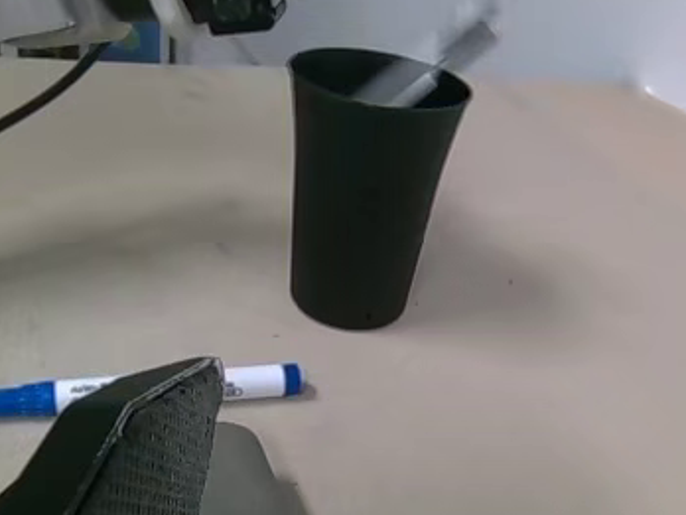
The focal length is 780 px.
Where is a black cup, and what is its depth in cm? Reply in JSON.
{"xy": [365, 233], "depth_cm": 32.5}
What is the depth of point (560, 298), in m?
0.407
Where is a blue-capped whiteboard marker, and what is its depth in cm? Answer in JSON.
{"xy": [273, 381], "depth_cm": 30.1}
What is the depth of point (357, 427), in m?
0.300
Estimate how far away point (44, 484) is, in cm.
6.6
